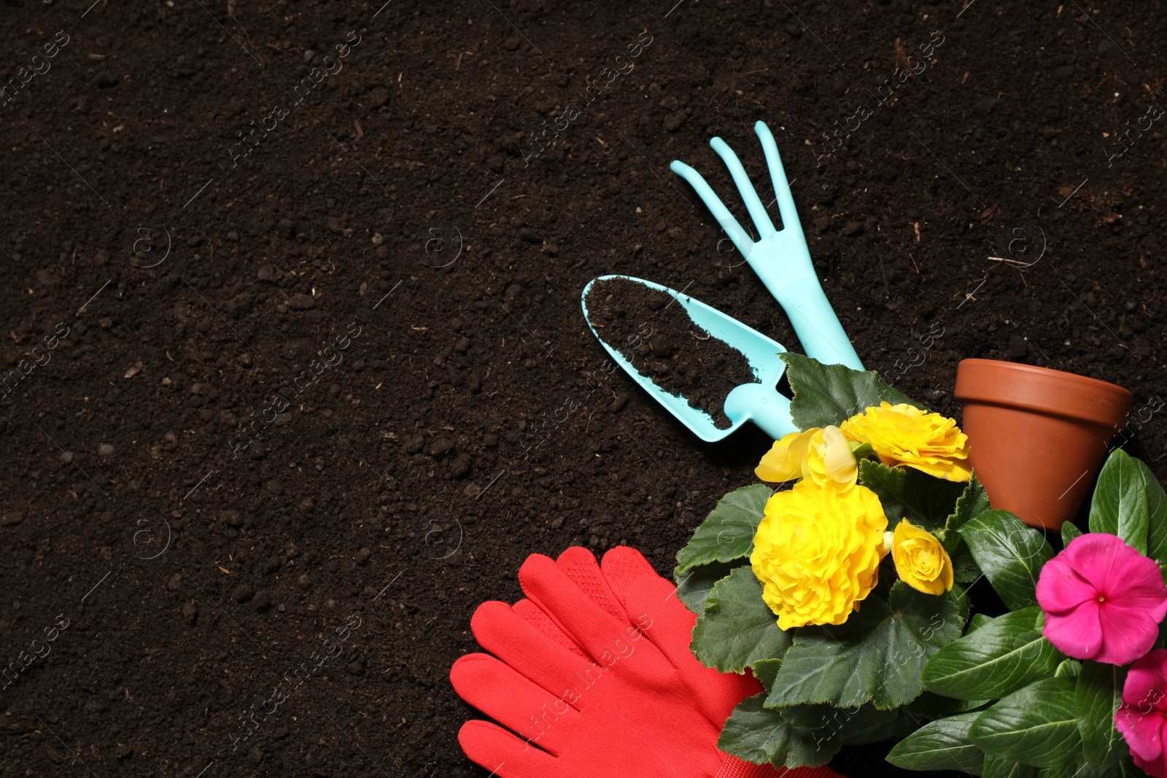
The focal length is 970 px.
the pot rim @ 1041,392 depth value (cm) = 58.6
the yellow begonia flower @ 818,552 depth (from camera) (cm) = 50.2
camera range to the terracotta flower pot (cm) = 59.3
